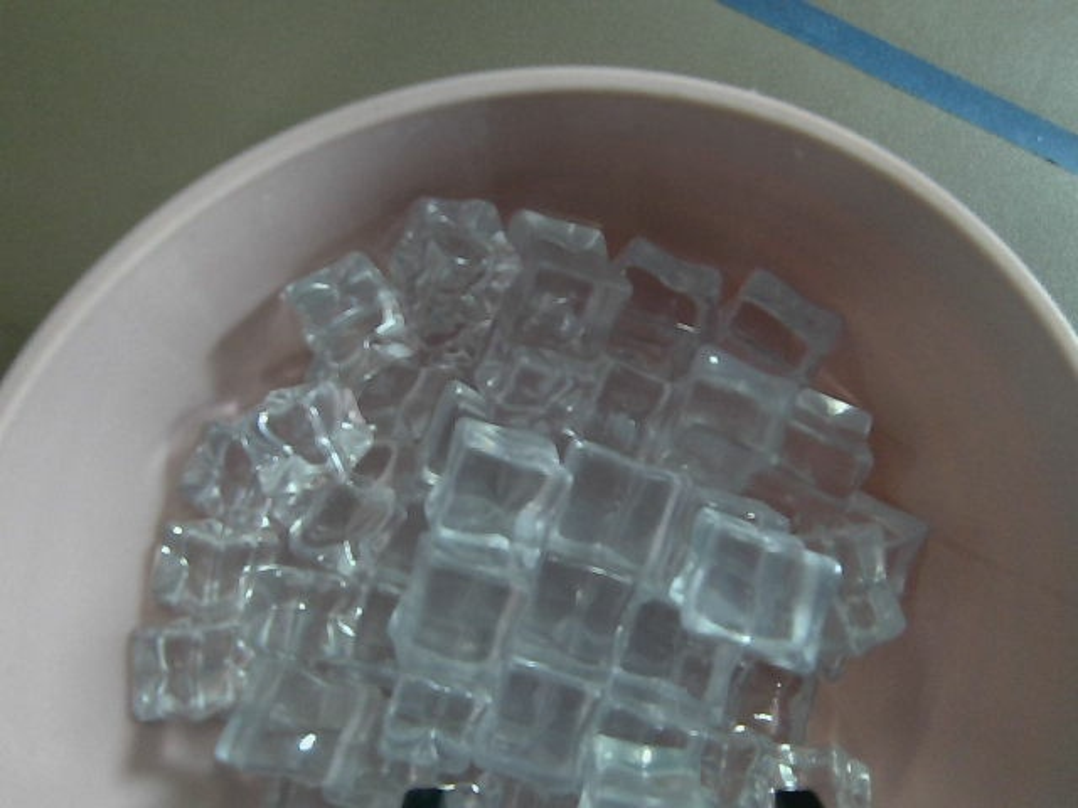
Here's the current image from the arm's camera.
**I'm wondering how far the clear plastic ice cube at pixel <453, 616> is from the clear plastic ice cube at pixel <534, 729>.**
29mm.

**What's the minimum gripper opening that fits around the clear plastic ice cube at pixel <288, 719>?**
23mm.

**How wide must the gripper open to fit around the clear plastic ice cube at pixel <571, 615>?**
19mm.

